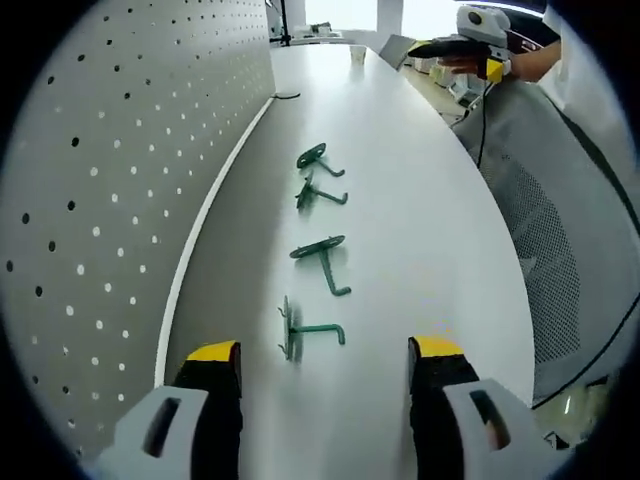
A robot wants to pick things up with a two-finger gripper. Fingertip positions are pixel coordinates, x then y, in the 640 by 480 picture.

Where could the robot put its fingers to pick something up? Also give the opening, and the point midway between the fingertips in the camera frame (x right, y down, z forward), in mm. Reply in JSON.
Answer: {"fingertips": [[287, 181], [343, 210]], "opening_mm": 71, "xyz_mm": [-10, -50, 204]}

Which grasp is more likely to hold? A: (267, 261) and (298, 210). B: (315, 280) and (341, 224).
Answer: B

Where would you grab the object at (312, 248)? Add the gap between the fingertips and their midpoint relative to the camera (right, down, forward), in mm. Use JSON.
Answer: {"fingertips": [[281, 263], [354, 243]], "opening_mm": 61, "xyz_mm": [-4, 7, 170]}

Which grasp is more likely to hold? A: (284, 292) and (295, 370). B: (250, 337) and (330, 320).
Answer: B

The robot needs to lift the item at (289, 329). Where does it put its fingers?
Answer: [[266, 328], [316, 326]]

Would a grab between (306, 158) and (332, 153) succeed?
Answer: No

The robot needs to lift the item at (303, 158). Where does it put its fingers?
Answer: [[292, 170], [330, 150]]

